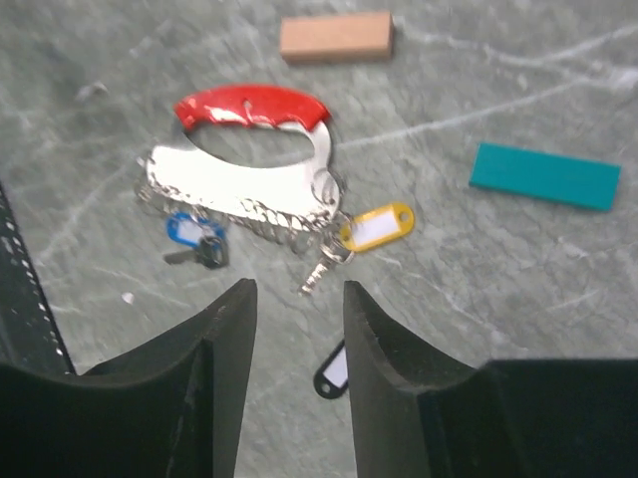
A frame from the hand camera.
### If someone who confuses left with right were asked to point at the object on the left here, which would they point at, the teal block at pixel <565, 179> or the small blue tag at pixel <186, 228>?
The teal block

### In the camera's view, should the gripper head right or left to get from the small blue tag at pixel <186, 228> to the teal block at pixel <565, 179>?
Right

